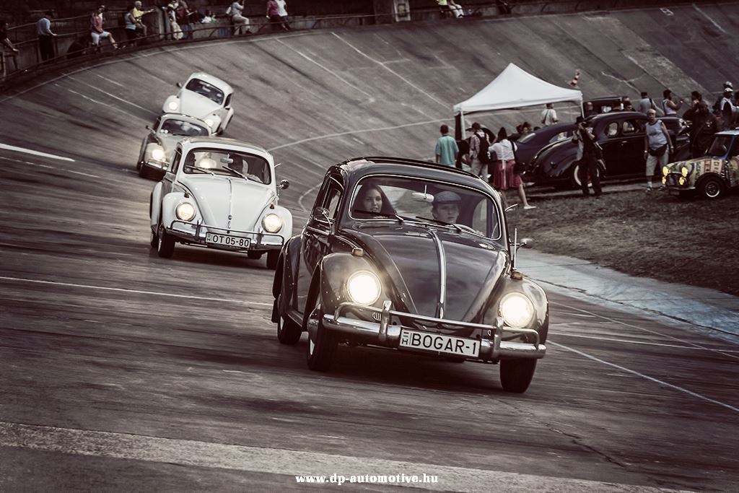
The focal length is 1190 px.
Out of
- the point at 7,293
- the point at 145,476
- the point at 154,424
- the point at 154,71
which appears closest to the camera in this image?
the point at 145,476

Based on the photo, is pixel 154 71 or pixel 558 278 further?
pixel 154 71

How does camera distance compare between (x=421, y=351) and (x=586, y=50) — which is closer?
(x=421, y=351)

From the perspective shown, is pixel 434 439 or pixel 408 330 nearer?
pixel 434 439

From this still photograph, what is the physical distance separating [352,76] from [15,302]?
3780cm

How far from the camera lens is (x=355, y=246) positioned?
376 inches

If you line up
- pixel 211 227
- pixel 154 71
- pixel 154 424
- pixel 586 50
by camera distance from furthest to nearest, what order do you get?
pixel 586 50
pixel 154 71
pixel 211 227
pixel 154 424

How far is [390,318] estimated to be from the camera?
8797 millimetres

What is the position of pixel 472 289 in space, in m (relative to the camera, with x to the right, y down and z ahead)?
(0.79, 0.33, 9.14)

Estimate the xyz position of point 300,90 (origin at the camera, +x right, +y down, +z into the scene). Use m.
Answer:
(-2.62, -5.92, 45.34)

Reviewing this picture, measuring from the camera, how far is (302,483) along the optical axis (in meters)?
5.81

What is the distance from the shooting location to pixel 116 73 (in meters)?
41.1

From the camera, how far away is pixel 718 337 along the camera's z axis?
1521 cm

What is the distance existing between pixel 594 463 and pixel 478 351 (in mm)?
1971

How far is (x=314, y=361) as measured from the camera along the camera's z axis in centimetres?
928

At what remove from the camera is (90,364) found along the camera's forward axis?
8430 millimetres

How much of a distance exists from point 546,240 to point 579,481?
18.4 m

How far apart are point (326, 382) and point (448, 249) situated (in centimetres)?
150

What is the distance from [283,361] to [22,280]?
4469mm

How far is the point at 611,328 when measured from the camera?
49.7 feet

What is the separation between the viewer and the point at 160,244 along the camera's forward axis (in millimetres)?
16938

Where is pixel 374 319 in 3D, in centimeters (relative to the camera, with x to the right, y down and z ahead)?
(4, 54, 886)

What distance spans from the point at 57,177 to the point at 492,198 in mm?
16856
